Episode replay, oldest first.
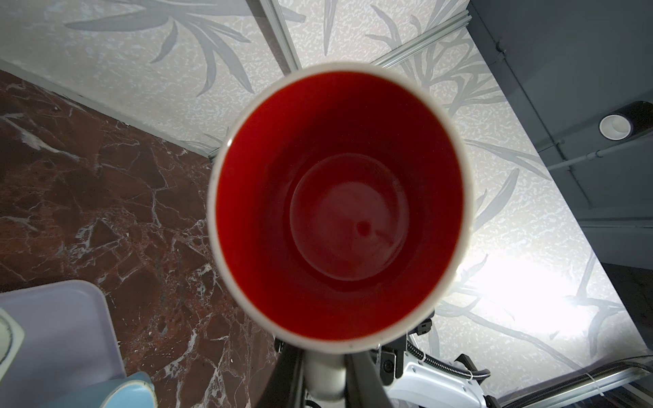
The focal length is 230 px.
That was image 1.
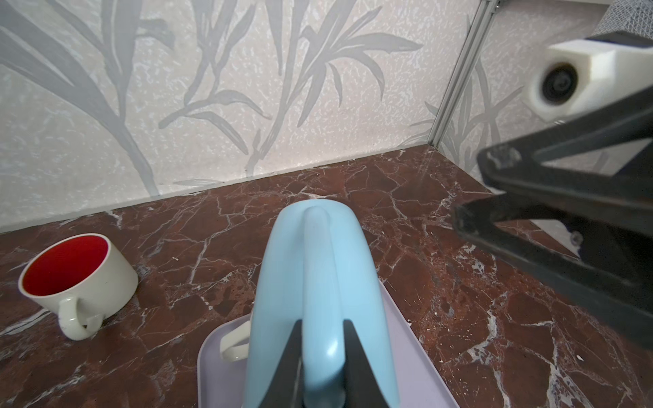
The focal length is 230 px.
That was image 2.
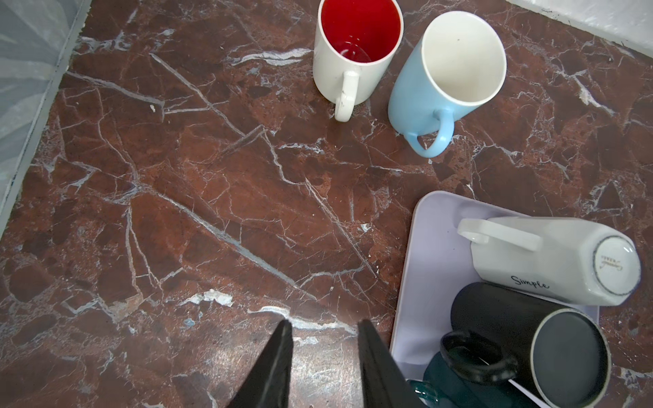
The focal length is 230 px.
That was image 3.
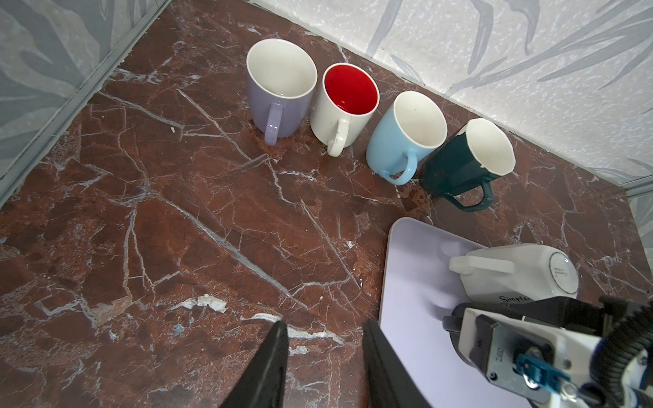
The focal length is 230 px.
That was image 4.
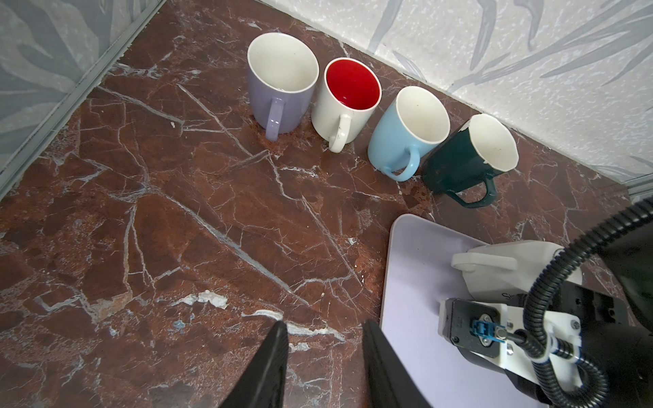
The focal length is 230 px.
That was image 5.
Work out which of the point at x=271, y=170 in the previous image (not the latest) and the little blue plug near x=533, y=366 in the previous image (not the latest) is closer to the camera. Closer: the little blue plug near x=533, y=366 in the previous image (not the latest)
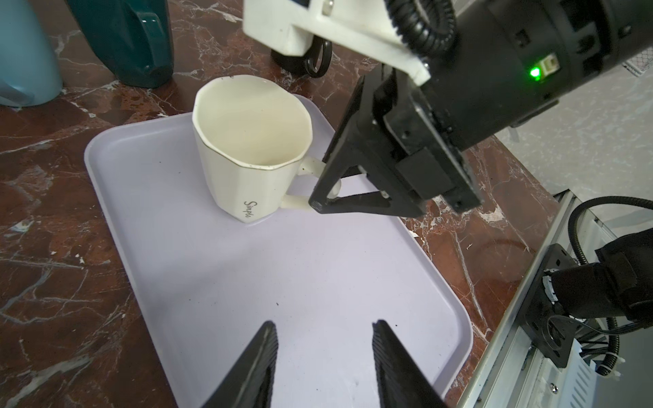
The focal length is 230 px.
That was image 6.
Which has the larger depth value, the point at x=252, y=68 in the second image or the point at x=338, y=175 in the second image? The point at x=338, y=175 in the second image is the farther one.
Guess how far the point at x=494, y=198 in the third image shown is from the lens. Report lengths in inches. Approximately 12.2 inches.
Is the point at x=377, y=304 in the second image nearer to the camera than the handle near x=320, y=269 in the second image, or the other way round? Should be the handle near x=320, y=269 in the second image.
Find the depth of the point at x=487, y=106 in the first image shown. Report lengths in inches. The depth is 28.1 inches.
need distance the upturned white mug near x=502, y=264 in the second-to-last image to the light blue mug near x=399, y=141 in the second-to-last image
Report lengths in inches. Straight line: 7.8 inches.
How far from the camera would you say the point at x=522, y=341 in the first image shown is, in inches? About 25.9 inches from the camera.
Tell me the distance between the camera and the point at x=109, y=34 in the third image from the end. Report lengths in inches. About 13.9 inches.
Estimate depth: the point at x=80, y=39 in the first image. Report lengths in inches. Approximately 14.5 inches.
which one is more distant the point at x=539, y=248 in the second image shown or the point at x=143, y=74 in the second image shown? My answer is the point at x=143, y=74 in the second image shown.
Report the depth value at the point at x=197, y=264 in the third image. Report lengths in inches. Approximately 10.0 inches.
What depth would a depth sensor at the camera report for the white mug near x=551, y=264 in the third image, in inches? Looks like 7.9 inches.
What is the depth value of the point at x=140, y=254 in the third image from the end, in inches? Looks like 9.9 inches.
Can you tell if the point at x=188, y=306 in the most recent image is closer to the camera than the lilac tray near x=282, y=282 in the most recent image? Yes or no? yes
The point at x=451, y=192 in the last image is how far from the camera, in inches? I'd say 4.4 inches.
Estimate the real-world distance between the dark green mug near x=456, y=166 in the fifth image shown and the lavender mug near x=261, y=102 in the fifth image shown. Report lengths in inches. About 10.9 inches apart.
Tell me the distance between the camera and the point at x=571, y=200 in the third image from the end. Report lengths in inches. Close to 20.6 inches.
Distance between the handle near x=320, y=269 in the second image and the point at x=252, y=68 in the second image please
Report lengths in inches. roughly 18.4 inches
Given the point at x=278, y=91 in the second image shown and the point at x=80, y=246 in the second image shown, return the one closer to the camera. That's the point at x=80, y=246 in the second image shown.
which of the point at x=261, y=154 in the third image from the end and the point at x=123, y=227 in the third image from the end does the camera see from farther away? Farther: the point at x=261, y=154 in the third image from the end
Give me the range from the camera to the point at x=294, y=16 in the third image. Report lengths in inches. 11.8 inches or so.
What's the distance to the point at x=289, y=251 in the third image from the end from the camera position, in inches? It's about 11.8 inches away.
